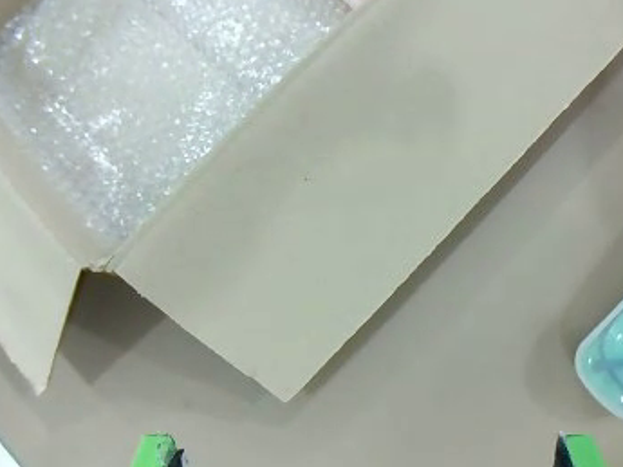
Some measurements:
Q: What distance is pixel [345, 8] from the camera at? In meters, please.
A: 0.421 m.
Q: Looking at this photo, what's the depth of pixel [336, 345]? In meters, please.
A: 0.368 m.
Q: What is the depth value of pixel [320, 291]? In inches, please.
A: 14.1 in.
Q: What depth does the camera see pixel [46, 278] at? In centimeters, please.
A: 33.5 cm.
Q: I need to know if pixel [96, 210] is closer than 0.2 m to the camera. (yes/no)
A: No.
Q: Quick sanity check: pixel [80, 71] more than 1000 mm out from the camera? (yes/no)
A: No.
